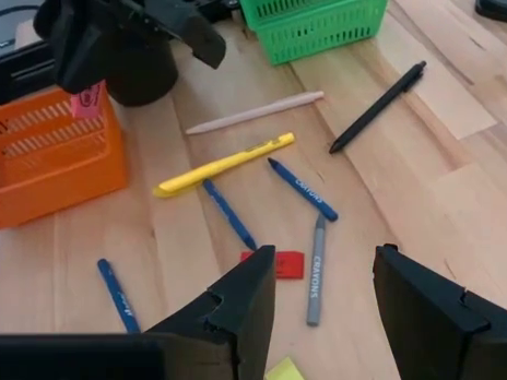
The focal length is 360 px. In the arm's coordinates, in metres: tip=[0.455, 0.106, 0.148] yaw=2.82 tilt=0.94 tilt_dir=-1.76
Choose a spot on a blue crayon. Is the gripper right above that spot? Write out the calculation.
Blue crayon: pixel (299, 186)
Going straight down, the gripper lands at: (354, 349)
Offset right in the picture ≈ -0.034 m
Offset up in the picture ≈ 0.131 m
Picture right, in the arm's axes = (cos(yaw), sin(yaw)) = (cos(2.82), sin(2.82)) = (-0.949, 0.316)
Picture up, in the arm's axes = (-sin(yaw), cos(yaw)) = (-0.316, -0.949)
Move = offset right × picture right + offset up × picture up = -0.034 × (-0.949, 0.316) + 0.131 × (-0.316, -0.949) = (-0.009, -0.135) m
New position = tip + move = (0.455, 0.106) + (-0.009, -0.135) = (0.446, -0.029) m
Distance to move = √((-0.009)² + (-0.135)²) = 0.135 m
Lined up (within 0.02 m)? 0.135 ≥ 0.02, so no
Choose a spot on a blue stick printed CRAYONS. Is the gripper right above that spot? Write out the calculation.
Blue stick printed CRAYONS: pixel (121, 304)
Going straight down, the gripper lands at: (354, 349)
Offset right in the picture ≈ -0.176 m
Offset up in the picture ≈ 0.036 m
Picture right, in the arm's axes = (cos(yaw), sin(yaw)) = (cos(2.82), sin(2.82)) = (-0.949, 0.316)
Picture up, in the arm's axes = (-sin(yaw), cos(yaw)) = (-0.316, -0.949)
Move = offset right × picture right + offset up × picture up = -0.176 × (-0.949, 0.316) + 0.036 × (-0.316, -0.949) = (0.156, -0.090) m
New position = tip + move = (0.455, 0.106) + (0.156, -0.090) = (0.611, 0.016) m
Distance to move = √(0.156² + (-0.090)²) = 0.180 m
Lined up (within 0.02 m)? 0.180 ≥ 0.02, so no
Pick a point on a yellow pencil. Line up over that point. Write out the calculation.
Yellow pencil: pixel (168, 189)
Going straight down, the gripper lands at: (354, 349)
Offset right in the picture ≈ -0.153 m
Offset up in the picture ≈ 0.137 m
Picture right, in the arm's axes = (cos(yaw), sin(yaw)) = (cos(2.82), sin(2.82)) = (-0.949, 0.316)
Picture up, in the arm's axes = (-sin(yaw), cos(yaw)) = (-0.316, -0.949)
Move = offset right × picture right + offset up × picture up = -0.153 × (-0.949, 0.316) + 0.137 × (-0.316, -0.949) = (0.102, -0.178) m
New position = tip + move = (0.455, 0.106) + (0.102, -0.178) = (0.557, -0.072) m
Distance to move = √(0.102² + (-0.178)²) = 0.205 m
Lined up already (within 0.02 m)? 0.205 ≥ 0.02, so no
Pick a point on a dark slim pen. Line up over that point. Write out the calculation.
Dark slim pen: pixel (411, 76)
Going straight down, the gripper lands at: (354, 349)
Offset right in the picture ≈ 0.079 m
Offset up in the picture ≈ 0.249 m
Picture right, in the arm's axes = (cos(yaw), sin(yaw)) = (cos(2.82), sin(2.82)) = (-0.949, 0.316)
Picture up, in the arm's axes = (-sin(yaw), cos(yaw)) = (-0.316, -0.949)
Move = offset right × picture right + offset up × picture up = 0.079 × (-0.949, 0.316) + 0.249 × (-0.316, -0.949) = (-0.154, -0.211) m
New position = tip + move = (0.455, 0.106) + (-0.154, -0.211) = (0.301, -0.105) m
Distance to move = √((-0.154)² + (-0.211)²) = 0.261 m
Lined up already (within 0.02 m)? 0.261 ≥ 0.02, so no
